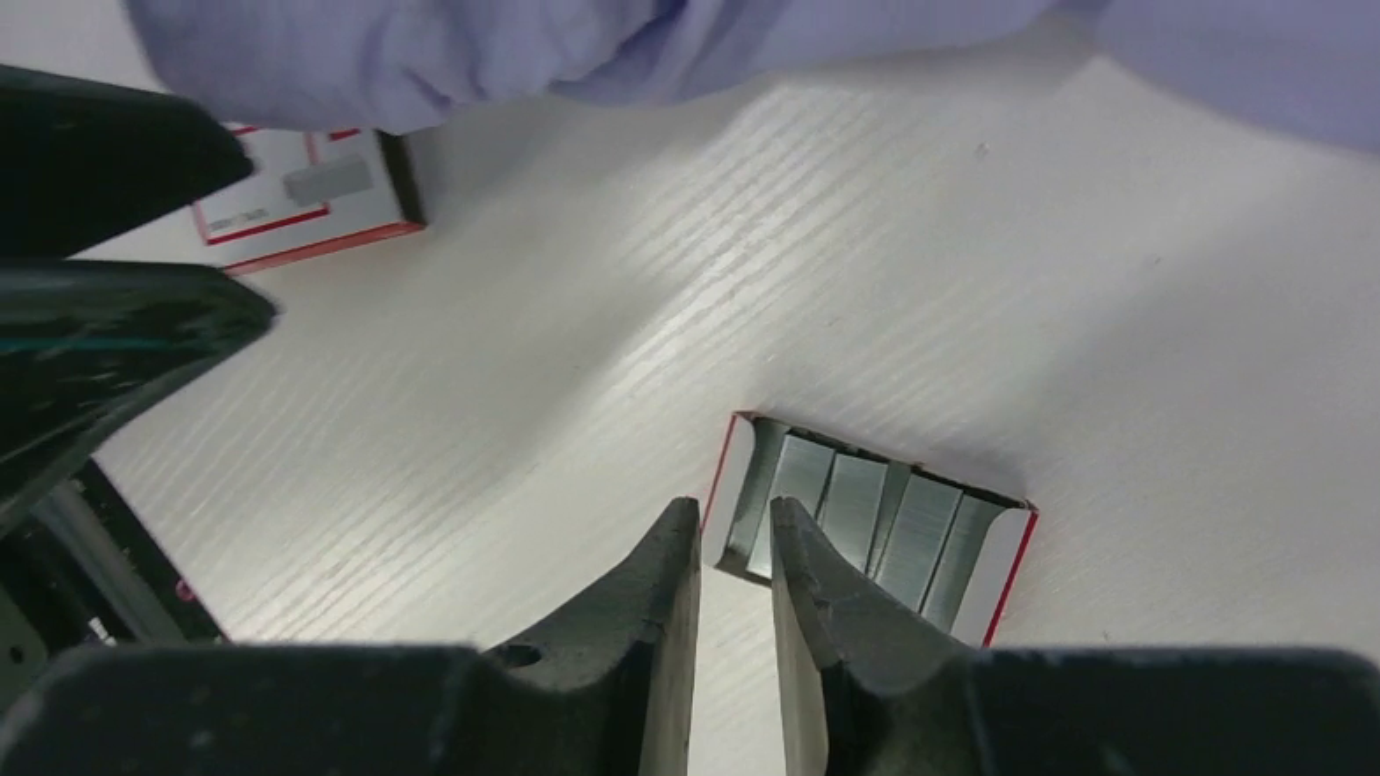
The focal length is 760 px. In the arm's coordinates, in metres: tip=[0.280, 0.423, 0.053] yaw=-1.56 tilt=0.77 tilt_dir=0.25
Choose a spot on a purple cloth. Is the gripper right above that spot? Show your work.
Purple cloth: pixel (1349, 71)
Spot straight below the gripper: (770, 472)
Error right in the image: about 0.107 m
Error up in the image: about 0.080 m
Image right, in the arm's axes = (cos(yaw), sin(yaw)) = (cos(-1.56), sin(-1.56)) = (0.011, -1.000)
Image up, in the arm's axes = (-sin(yaw), cos(yaw)) = (1.000, 0.011)
Move = error right * image right + error up * image up = 0.107 * (0.011, -1.000) + 0.080 * (1.000, 0.011) = (0.081, -0.106) m
Target = tip + move = (0.280, 0.423) + (0.081, -0.106) = (0.361, 0.317) m
Distance to move = sqrt(0.081^2 + (-0.106)^2) = 0.133 m
Lined up (within 0.02 m)? 0.133 >= 0.02, so no
